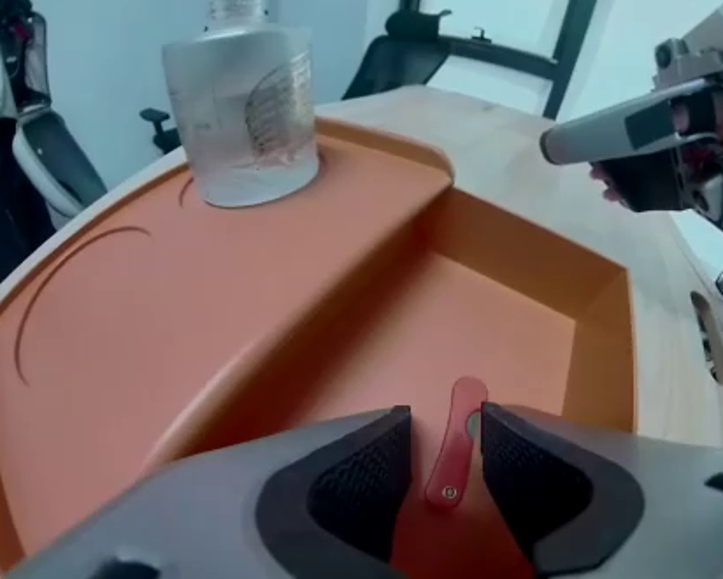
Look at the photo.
Prompt: How far does the camera sit from the jar at x=241, y=109?
Response: 9.1 centimetres

Prompt: What depth would a depth sensor at the camera report for the point at x=330, y=55?
Response: 119.5 centimetres

Prompt: What's the z-distance of the point at x=216, y=307 from the camera?
Response: 8.8 centimetres

Prompt: In this picture, how far from the camera is the point at x=376, y=314?
Response: 15.2 centimetres

